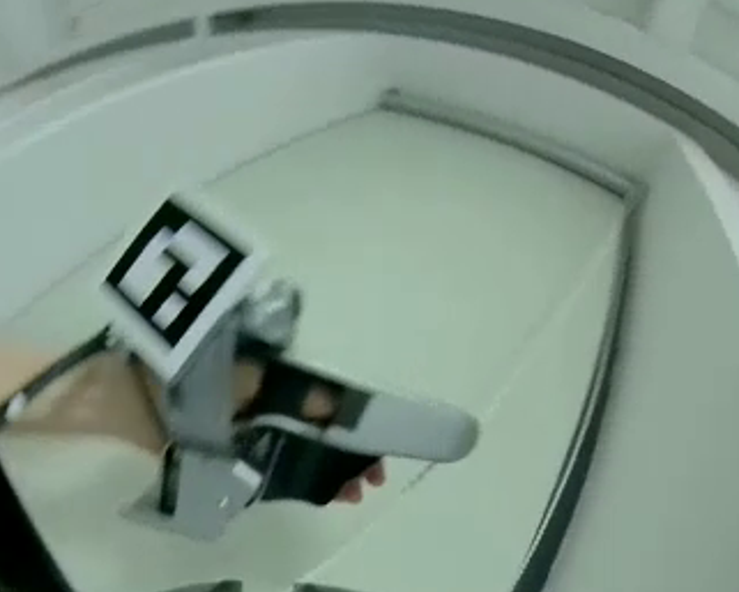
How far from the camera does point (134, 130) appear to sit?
20.00 inches

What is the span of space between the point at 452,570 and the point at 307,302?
0.351 m

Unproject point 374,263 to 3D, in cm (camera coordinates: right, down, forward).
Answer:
(0.7, -4.9, 55.7)

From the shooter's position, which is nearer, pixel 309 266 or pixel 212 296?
pixel 212 296

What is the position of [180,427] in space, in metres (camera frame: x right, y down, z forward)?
(-0.075, 0.051, 0.119)

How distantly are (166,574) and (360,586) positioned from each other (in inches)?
6.87

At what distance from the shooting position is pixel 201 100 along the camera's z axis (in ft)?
1.995

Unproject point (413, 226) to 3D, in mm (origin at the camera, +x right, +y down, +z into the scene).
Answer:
(78, -122, 660)

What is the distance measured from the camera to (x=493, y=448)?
347 mm

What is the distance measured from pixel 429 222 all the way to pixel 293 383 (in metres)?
0.585

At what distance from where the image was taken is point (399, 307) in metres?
0.487

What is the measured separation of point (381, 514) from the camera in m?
0.272

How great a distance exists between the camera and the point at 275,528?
246 millimetres

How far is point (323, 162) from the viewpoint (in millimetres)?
850

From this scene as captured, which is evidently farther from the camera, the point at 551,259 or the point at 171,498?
the point at 551,259

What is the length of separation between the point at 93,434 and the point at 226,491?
0.094 meters

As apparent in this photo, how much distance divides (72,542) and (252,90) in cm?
84.8

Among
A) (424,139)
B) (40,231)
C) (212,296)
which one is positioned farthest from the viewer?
(424,139)

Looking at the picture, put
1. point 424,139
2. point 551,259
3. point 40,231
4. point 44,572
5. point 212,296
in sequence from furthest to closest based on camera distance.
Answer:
point 424,139 → point 551,259 → point 40,231 → point 44,572 → point 212,296

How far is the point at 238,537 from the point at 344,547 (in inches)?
3.72

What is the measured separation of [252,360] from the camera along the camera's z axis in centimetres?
14.0

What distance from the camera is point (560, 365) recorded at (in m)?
0.458

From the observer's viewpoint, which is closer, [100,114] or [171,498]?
[171,498]
